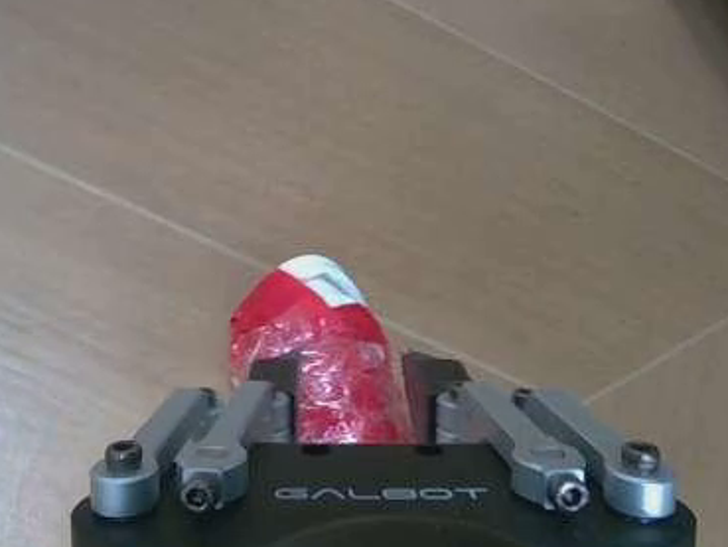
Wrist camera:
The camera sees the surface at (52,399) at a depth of 9.5 in.
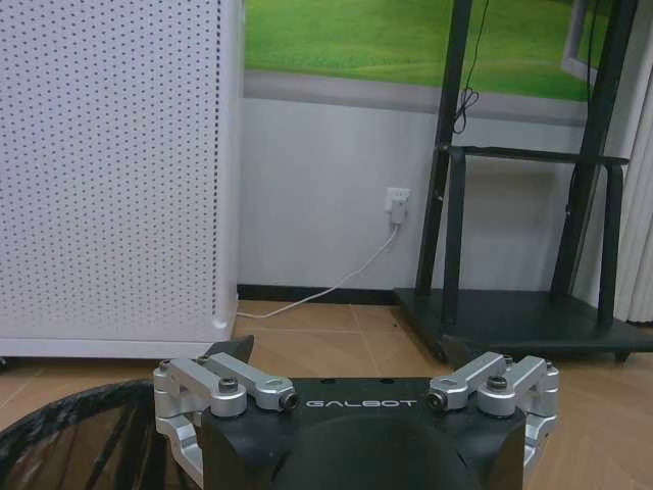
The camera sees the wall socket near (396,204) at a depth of 54.6 in.
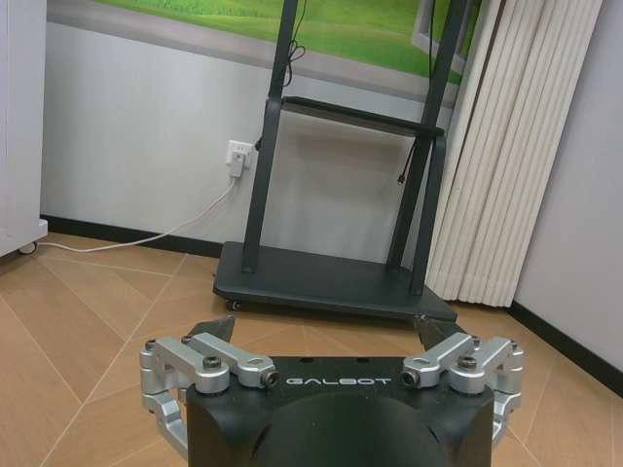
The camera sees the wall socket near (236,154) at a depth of 51.7 in.
